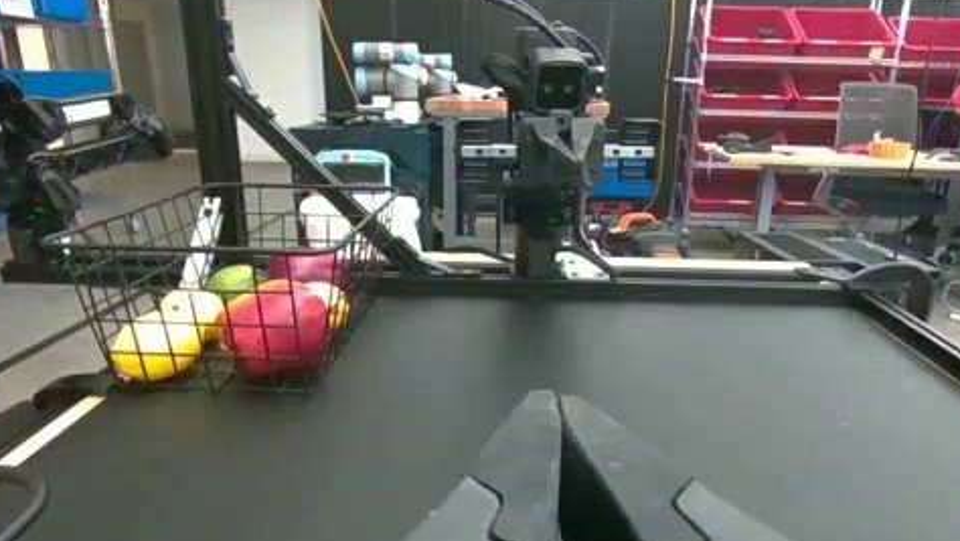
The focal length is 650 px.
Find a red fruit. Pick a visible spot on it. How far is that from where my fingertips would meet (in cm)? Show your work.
Where the fingertips would meet: at (565, 419), depth ≈ 10.9 cm
Red fruit: at (274, 321), depth ≈ 51.2 cm
Ahead = object depth - fingertip depth = 51.2 - 10.9 = 40.3 cm
Right of the fingertips ≈ -18.9 cm
Down from the fingertips ≈ -0.8 cm
Straight-line distance = √(ahead² + right² + down²) = √(40.3² + (-18.9)² + (-0.8)²) = 44.5 cm
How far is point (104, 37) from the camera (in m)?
4.085
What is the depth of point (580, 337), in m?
0.643
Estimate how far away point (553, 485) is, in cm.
7.1
